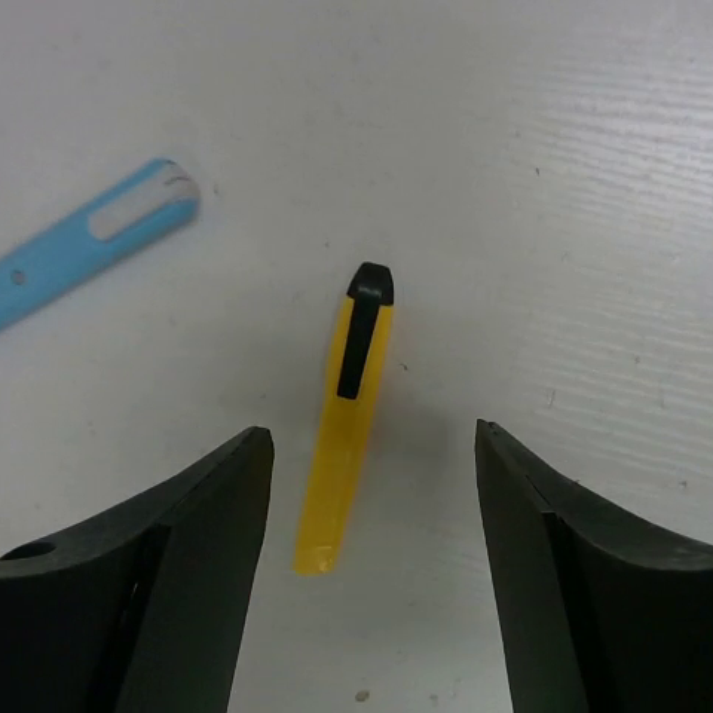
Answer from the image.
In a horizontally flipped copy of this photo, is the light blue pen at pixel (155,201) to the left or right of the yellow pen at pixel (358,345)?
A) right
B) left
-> A
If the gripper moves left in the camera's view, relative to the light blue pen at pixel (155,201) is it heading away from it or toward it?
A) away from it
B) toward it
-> B
